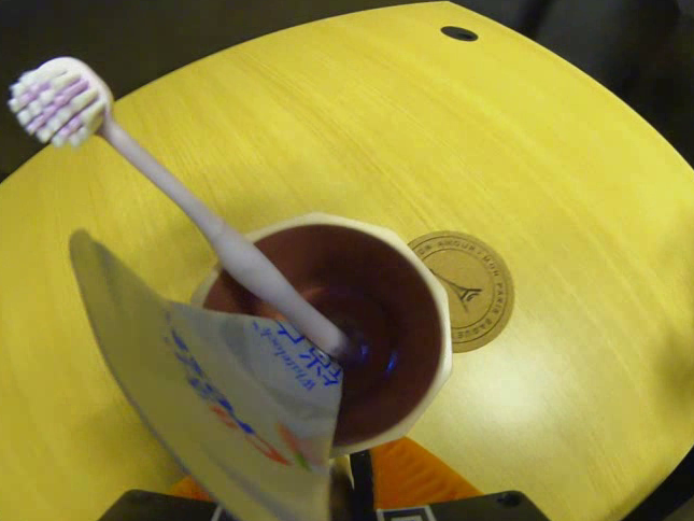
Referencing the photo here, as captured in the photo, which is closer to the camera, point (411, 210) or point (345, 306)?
point (345, 306)

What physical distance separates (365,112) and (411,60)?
12.8 centimetres

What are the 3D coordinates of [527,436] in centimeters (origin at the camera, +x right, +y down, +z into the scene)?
(12.9, 13.8, 18.8)

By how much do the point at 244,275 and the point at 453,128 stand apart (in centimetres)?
27.0

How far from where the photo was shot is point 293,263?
4.68 inches

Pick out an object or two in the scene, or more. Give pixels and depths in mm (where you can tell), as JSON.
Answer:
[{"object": "toothpaste", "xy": [211, 399]}, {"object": "desktop", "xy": [609, 195], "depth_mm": 269}, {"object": "cup", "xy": [394, 389], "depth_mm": 109}, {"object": "toothbrush", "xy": [157, 179]}, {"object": "coaster", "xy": [475, 286], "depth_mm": 228}]

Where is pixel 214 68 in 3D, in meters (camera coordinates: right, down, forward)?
(-0.149, -0.255, 0.319)

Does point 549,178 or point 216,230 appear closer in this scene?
point 216,230

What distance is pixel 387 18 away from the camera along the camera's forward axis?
14.77 inches

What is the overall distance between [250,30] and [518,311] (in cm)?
43.3

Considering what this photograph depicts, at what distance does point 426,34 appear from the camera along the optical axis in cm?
36.0

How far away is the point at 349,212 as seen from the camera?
249 millimetres

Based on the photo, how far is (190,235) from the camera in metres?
0.24

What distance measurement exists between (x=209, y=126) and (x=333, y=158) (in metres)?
0.13

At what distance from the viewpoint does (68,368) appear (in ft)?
0.63

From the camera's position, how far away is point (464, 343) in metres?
0.21

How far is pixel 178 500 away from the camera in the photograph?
0.06m

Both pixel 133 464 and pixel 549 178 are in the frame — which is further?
pixel 549 178
